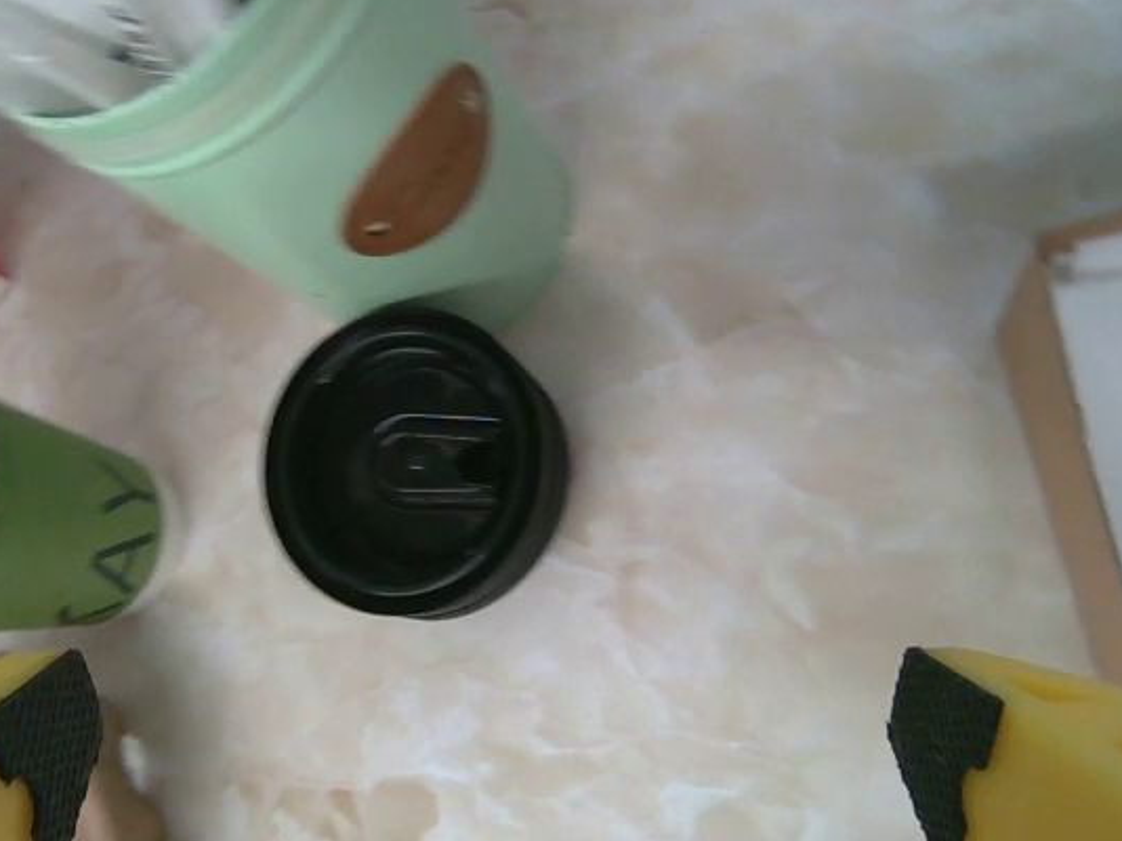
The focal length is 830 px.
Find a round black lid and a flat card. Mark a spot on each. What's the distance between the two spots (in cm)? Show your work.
Round black lid: at (414, 461), depth ≈ 25.9 cm
Flat card: at (1081, 434), depth ≈ 17.7 cm
Offset across the image ≈ 15.2 cm
Depth offset = 25.9 - 17.7 = 8.2 cm
Total distance = √(offset across the image² + depth offset²) = √(15.2² + 8.2²) = 17.3 cm
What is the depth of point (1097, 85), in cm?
24.5
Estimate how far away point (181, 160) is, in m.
0.184
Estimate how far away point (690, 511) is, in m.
0.254
